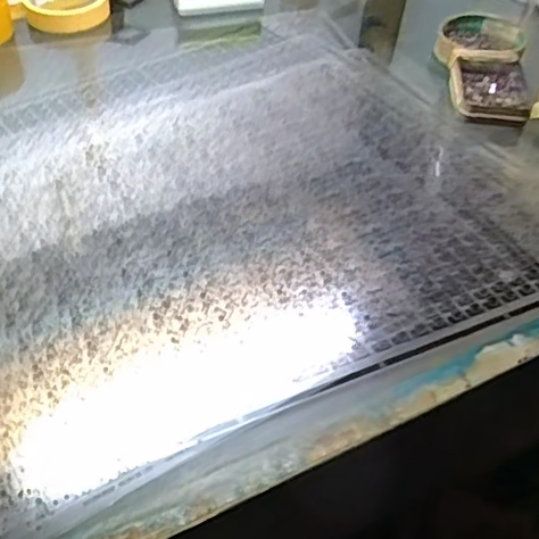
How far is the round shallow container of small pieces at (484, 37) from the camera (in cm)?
64.9
